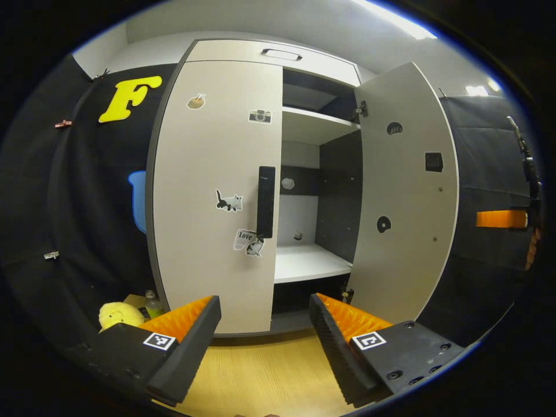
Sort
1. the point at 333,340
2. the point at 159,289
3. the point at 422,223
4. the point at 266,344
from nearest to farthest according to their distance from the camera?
the point at 333,340, the point at 422,223, the point at 159,289, the point at 266,344

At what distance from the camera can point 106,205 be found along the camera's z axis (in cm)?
51.2

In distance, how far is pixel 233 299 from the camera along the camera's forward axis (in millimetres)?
373

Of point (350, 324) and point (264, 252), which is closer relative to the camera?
point (350, 324)

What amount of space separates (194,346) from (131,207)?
2.386ft

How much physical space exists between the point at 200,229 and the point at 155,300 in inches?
15.01

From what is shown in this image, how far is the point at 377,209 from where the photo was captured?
0.393 metres

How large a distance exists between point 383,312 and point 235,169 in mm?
493

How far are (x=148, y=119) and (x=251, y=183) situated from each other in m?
0.631

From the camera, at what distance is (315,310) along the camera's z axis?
125 mm

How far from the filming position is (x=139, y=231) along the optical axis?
0.585 meters

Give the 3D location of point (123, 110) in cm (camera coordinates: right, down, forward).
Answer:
(-65.2, -49.2, 47.7)

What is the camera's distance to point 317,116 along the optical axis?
399 millimetres

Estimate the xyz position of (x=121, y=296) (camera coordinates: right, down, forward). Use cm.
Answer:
(-76.6, 49.8, 56.8)

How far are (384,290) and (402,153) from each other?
1.116ft

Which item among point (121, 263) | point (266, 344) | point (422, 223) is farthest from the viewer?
point (121, 263)

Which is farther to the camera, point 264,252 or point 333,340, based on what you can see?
point 264,252

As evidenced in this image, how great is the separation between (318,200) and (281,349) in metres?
0.650

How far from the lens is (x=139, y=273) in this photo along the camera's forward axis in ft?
1.974

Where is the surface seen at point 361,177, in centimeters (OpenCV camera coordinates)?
(22.4, -9.3, 45.3)

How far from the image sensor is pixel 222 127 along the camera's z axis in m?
0.316

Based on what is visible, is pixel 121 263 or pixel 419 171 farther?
pixel 121 263

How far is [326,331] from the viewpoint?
91 mm
